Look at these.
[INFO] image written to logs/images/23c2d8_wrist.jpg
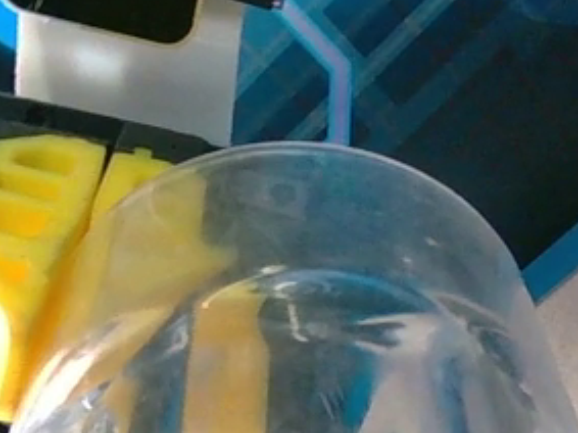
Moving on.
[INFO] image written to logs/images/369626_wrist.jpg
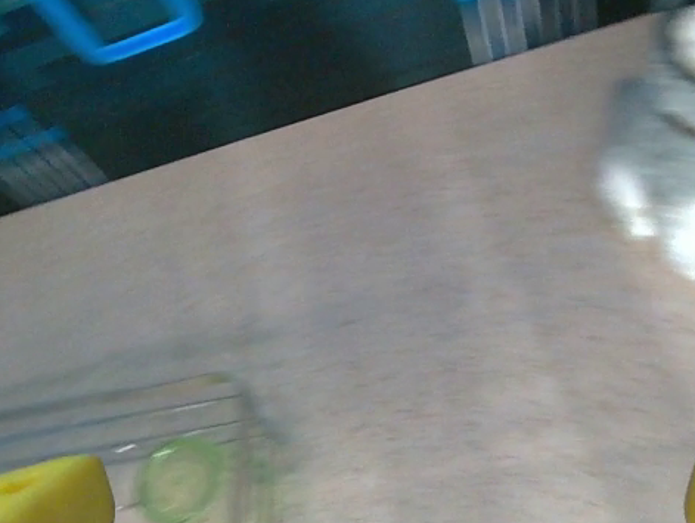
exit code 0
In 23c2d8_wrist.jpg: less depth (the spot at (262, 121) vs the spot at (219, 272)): the spot at (219, 272)
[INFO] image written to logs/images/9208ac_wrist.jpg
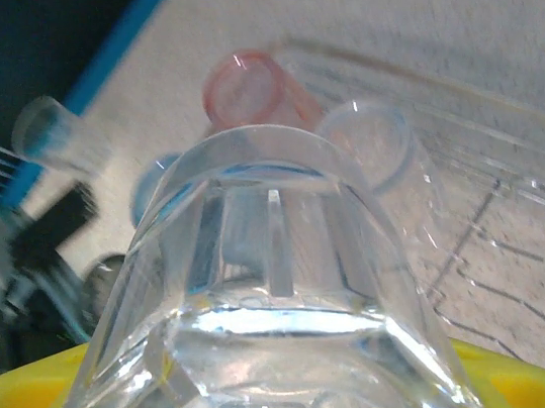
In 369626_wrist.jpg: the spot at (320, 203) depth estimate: 601 millimeters
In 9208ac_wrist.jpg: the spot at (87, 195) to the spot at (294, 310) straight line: 530 millimeters
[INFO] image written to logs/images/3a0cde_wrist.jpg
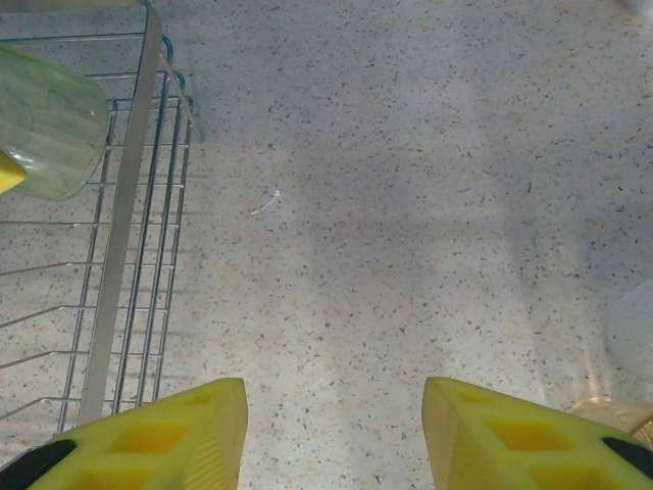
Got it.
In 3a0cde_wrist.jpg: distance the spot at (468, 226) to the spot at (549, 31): 167 millimeters
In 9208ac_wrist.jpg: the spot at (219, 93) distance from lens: 279 millimeters
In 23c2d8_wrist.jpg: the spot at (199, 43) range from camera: 180 millimeters
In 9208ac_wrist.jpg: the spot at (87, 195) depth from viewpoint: 534 millimeters
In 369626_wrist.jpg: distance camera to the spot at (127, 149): 725 millimeters
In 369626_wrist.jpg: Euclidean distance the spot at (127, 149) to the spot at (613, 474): 634 millimeters
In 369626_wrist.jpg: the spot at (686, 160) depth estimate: 350 millimeters
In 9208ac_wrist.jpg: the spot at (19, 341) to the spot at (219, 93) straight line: 347 millimeters
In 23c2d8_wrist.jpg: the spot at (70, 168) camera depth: 147 millimeters
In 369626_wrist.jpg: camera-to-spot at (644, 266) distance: 432 millimeters
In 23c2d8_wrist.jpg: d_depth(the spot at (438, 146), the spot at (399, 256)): 610 millimeters
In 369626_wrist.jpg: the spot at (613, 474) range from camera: 363 millimeters
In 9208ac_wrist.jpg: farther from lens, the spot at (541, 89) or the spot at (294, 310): the spot at (541, 89)
